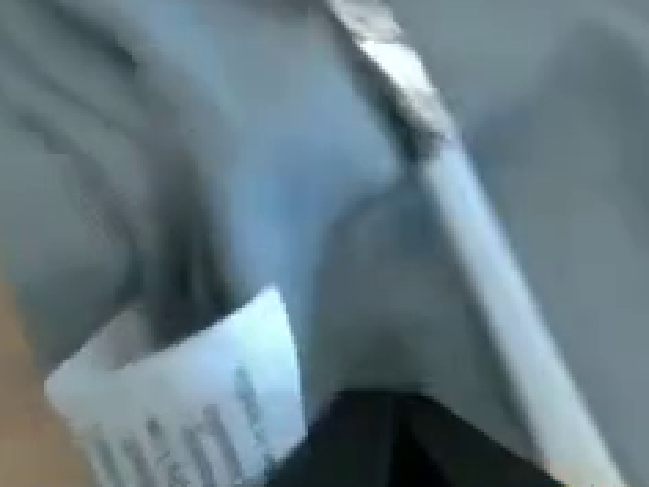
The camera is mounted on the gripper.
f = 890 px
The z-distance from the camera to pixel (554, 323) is 4.5in.
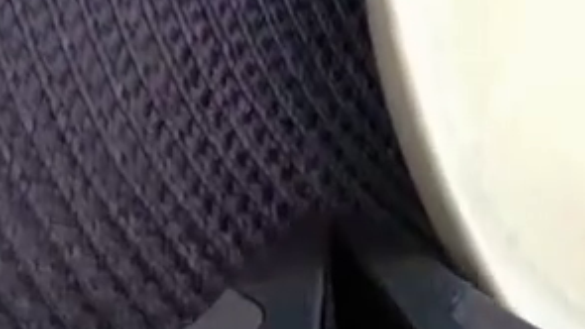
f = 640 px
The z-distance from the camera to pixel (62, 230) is 4.0in.
